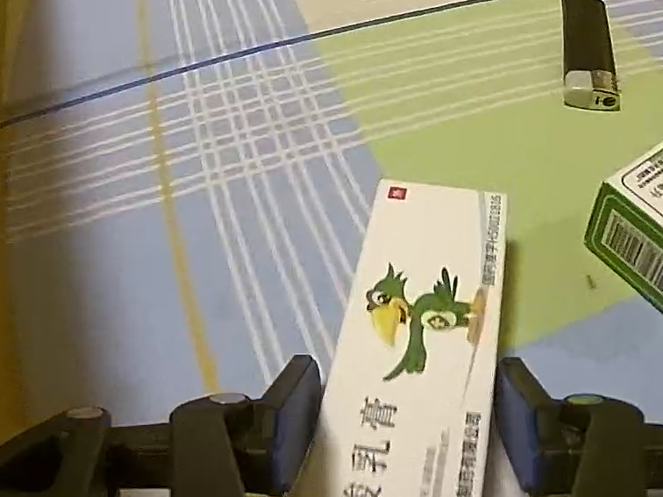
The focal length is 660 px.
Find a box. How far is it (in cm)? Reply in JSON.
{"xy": [395, 465], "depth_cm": 12.9}
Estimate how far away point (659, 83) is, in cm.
27.1
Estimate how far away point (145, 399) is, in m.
0.170
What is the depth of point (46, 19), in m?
0.300
